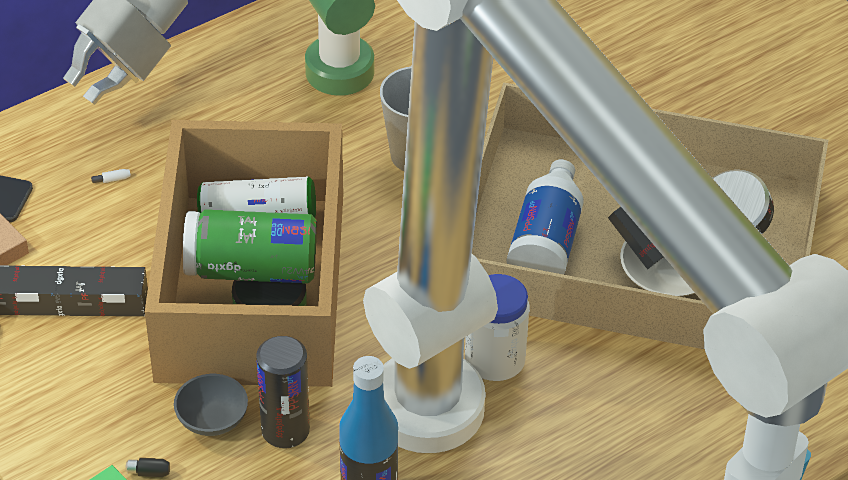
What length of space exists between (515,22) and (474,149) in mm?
235

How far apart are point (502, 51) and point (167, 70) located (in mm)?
1003

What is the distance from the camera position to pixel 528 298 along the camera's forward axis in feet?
7.904

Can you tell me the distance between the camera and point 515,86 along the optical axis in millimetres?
2586

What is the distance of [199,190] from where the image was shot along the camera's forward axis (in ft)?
8.053

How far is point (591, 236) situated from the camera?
251.3 centimetres

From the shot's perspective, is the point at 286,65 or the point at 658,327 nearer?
the point at 658,327

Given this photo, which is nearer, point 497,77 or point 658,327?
point 658,327

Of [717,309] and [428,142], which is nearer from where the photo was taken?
[717,309]

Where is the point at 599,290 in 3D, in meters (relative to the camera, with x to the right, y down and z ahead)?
(0.198, 0.057, 2.371)

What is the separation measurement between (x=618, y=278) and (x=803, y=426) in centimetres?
28.8

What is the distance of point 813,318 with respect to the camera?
1673 millimetres

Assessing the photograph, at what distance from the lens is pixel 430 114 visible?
1.940 m

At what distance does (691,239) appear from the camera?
5.619ft

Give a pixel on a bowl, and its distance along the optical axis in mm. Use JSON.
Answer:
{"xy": [210, 404], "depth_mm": 2328}

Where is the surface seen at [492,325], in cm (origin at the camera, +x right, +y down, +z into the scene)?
(7.5, 9.3, 229.1)

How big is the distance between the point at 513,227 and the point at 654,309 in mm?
233

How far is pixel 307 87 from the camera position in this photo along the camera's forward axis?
2689mm
